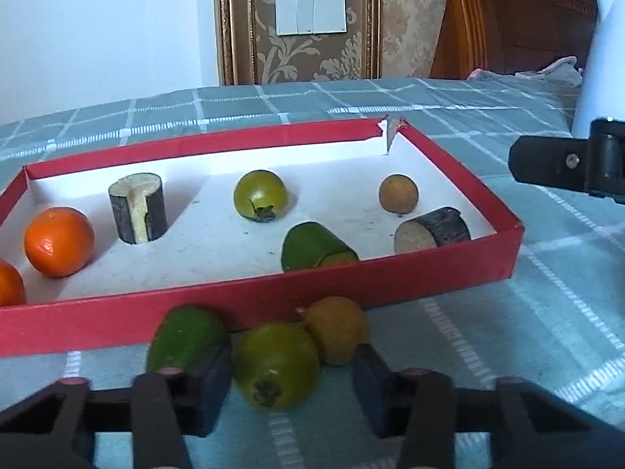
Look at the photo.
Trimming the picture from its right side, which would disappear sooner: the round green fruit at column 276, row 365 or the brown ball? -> the brown ball
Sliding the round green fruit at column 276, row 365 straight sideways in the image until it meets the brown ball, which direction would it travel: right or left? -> right
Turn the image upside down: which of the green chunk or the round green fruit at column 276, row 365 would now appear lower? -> the green chunk
